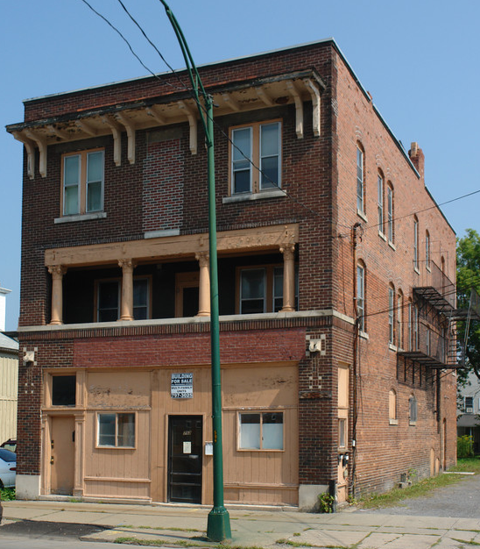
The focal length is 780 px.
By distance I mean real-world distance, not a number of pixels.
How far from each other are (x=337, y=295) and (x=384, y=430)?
245 inches

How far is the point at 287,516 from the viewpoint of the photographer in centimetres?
1711

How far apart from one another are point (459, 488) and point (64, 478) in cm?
1285

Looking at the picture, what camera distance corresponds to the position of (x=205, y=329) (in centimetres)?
1915

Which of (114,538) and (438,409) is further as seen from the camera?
(438,409)

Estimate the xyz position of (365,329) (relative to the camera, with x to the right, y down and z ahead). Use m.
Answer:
(3.43, 1.49, 21.34)

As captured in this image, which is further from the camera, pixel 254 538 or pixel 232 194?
pixel 232 194

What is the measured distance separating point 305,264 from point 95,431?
7039mm

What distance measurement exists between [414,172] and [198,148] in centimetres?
1231

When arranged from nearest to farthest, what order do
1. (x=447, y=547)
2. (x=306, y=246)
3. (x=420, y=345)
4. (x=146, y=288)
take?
(x=447, y=547) < (x=306, y=246) < (x=146, y=288) < (x=420, y=345)

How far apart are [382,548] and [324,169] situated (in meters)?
9.04

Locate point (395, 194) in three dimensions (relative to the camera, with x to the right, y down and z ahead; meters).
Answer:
(5.14, -2.65, 25.97)

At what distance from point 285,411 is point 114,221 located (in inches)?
270

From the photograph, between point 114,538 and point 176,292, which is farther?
point 176,292

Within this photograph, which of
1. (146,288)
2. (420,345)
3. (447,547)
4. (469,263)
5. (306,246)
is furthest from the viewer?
(469,263)

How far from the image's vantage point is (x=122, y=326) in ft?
66.2

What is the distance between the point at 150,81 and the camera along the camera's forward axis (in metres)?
21.1

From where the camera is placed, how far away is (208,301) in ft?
64.2

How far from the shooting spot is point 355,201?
67.8ft

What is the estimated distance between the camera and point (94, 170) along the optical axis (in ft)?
71.0

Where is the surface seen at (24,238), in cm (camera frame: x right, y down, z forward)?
(-609, -100, 2202)

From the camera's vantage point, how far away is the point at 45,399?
826 inches

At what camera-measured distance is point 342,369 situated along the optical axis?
19.3 m
